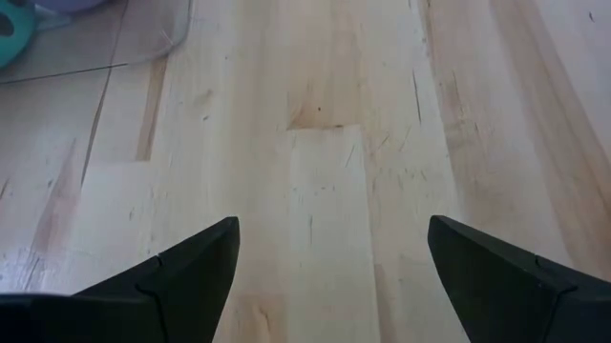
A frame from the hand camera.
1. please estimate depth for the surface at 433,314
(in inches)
5.6 inches
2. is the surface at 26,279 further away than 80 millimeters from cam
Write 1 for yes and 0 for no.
1
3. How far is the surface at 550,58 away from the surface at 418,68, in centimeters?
7.6 centimeters
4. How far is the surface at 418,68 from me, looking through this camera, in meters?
0.190 meters
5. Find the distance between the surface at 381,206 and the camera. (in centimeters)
16.3 centimeters
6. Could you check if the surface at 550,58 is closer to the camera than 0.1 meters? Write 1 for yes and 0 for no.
0
